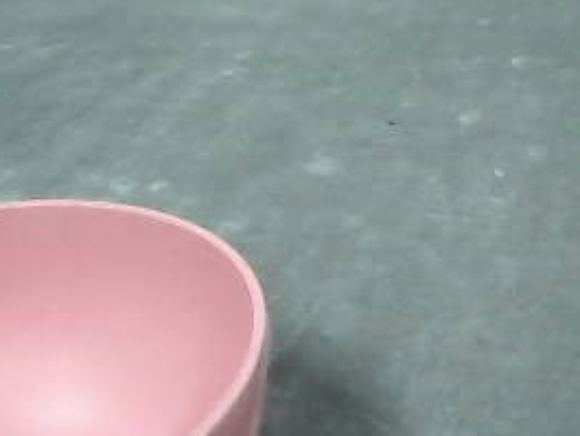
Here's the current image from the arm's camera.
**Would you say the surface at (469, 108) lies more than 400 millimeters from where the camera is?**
Yes

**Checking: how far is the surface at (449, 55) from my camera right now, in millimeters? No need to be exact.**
The camera depth at the surface at (449, 55) is 591 millimeters.

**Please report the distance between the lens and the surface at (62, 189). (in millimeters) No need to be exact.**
The estimated depth of the surface at (62, 189) from the camera is 482 millimeters.

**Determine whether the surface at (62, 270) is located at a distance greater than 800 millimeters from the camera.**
No

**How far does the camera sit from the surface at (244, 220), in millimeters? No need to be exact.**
Looking through the camera, the surface at (244, 220) is about 440 millimeters away.

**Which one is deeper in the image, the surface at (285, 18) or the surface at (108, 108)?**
Of the pair the surface at (108, 108) and the surface at (285, 18), the one farther out is the surface at (285, 18).

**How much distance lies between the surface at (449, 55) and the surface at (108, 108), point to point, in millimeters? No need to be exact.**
Measured in 3D, the distance from the surface at (449, 55) to the surface at (108, 108) is 197 millimeters.

